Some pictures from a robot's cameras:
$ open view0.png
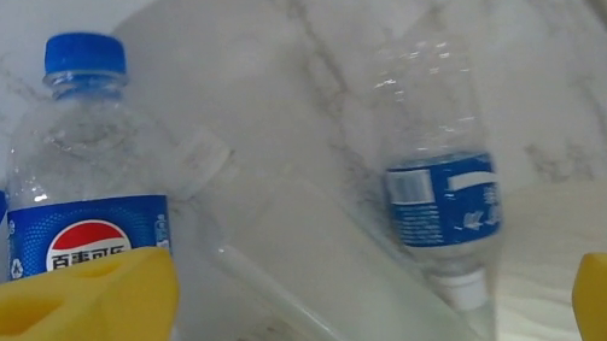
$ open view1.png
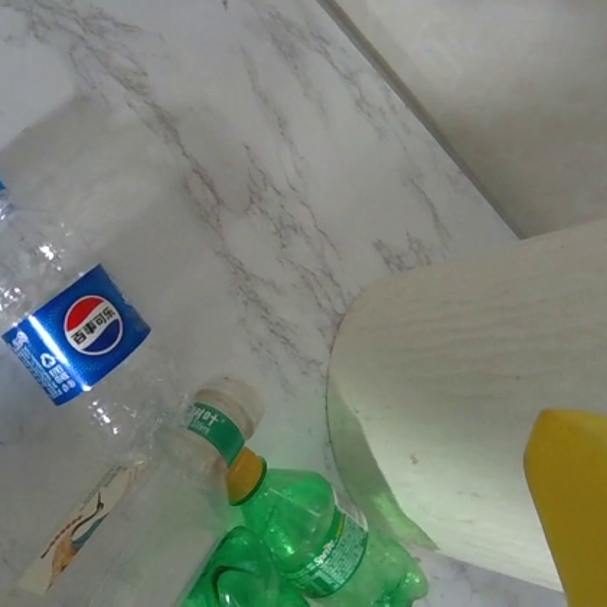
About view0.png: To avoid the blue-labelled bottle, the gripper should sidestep left.
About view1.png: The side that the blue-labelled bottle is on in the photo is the left.
